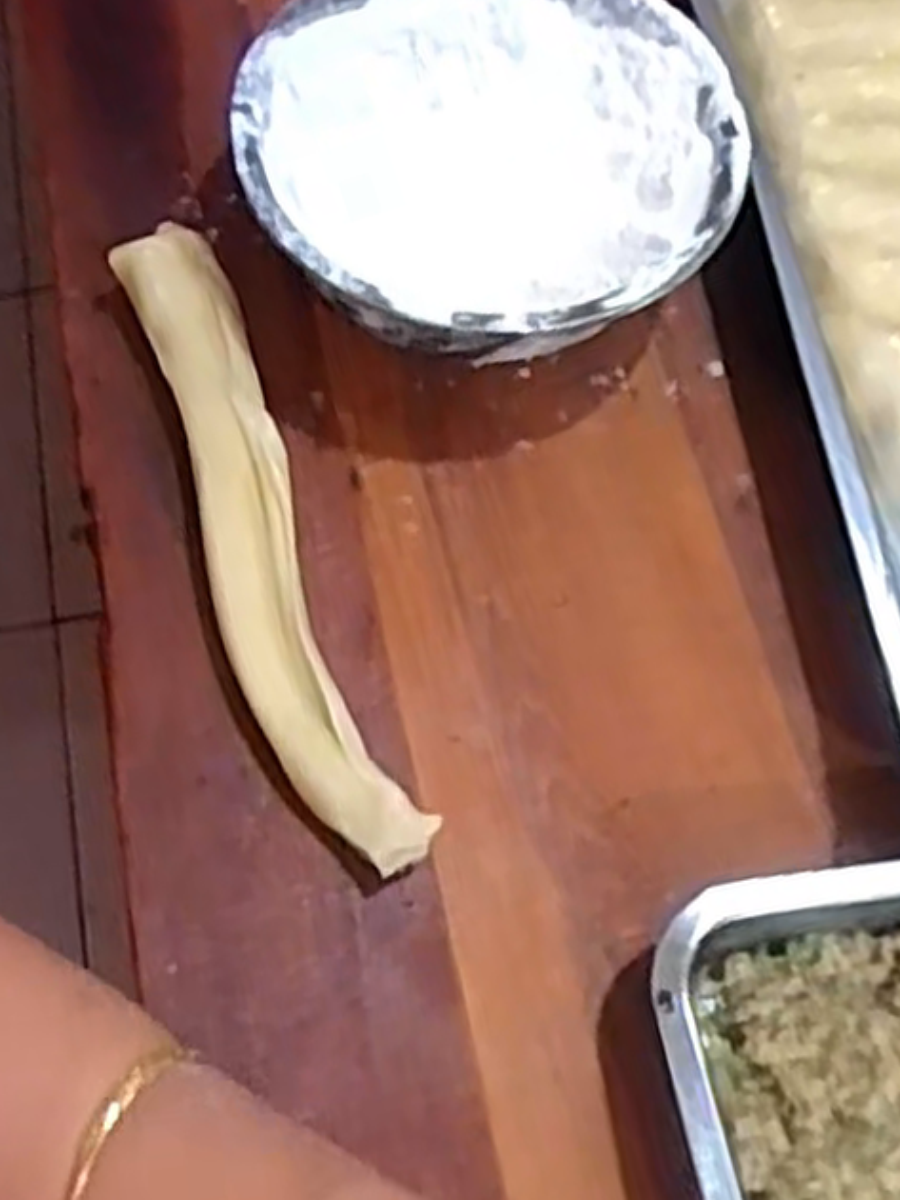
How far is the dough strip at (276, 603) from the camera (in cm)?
57.8
